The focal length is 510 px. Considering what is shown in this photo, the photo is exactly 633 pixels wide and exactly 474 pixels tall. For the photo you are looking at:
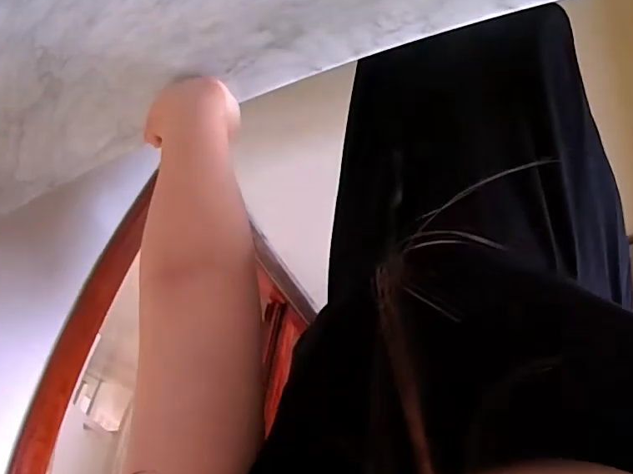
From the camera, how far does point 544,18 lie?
72.6cm

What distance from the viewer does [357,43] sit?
18.13 inches

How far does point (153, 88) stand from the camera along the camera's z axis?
21.64 inches

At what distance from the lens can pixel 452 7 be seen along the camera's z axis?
0.421 meters

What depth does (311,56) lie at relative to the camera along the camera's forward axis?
0.481 m

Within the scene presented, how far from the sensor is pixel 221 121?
466 mm
